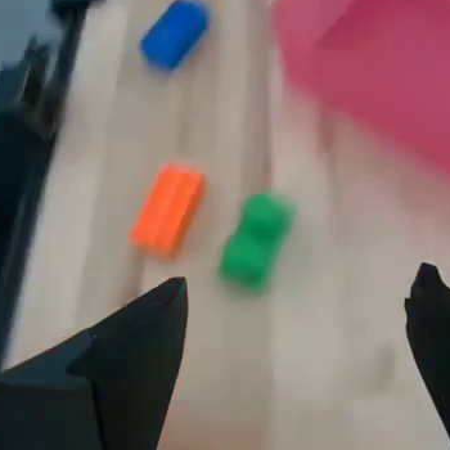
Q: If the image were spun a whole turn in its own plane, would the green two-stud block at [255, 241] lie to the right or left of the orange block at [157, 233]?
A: right
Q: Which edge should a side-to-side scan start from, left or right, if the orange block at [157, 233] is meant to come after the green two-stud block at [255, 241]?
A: right
